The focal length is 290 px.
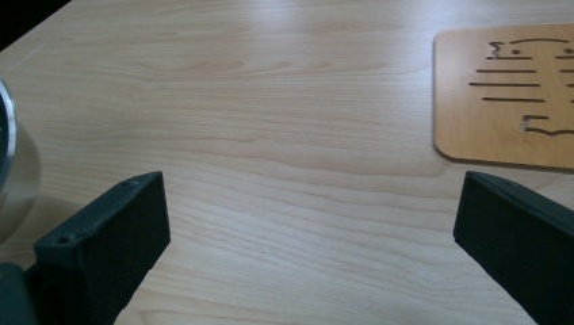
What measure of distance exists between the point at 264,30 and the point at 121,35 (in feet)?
0.69

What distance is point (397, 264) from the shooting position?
0.15 m

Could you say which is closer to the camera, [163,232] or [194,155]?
[163,232]

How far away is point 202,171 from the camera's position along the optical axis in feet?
0.69

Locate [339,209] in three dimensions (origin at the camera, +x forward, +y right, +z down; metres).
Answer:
(0.173, 0.031, 0.027)

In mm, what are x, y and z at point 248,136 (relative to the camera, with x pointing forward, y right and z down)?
(223, -28, -21)

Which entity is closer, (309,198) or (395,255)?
(395,255)

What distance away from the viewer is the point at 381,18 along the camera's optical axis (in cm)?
28.4

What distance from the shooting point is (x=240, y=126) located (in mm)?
231

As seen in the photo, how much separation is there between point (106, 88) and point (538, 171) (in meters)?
0.37

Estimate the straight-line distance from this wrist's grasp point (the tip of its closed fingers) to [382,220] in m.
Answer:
0.07

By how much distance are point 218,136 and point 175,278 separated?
10.8 centimetres

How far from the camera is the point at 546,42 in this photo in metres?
0.21

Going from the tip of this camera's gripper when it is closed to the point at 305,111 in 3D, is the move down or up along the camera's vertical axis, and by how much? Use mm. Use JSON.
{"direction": "up", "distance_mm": 48}

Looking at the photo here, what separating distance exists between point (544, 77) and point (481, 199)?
181 millimetres

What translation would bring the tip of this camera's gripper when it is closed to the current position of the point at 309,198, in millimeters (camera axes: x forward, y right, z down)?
(69, 6, 13)

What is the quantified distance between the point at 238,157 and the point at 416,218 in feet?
0.40

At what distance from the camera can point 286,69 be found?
10.40 inches

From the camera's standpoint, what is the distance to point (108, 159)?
24.2cm

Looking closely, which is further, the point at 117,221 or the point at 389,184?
the point at 389,184

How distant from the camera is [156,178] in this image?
0.267 feet

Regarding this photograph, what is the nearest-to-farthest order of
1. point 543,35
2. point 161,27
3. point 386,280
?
point 386,280 → point 543,35 → point 161,27

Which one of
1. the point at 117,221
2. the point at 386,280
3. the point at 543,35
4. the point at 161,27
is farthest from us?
the point at 161,27

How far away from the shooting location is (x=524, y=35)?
0.22 m

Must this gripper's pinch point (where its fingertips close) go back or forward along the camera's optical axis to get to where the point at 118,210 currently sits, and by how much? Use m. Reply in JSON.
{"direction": "back", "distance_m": 0.046}

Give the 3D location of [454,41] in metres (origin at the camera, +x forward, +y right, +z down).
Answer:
(0.236, 0.136, -0.099)

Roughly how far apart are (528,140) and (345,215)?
0.12 meters
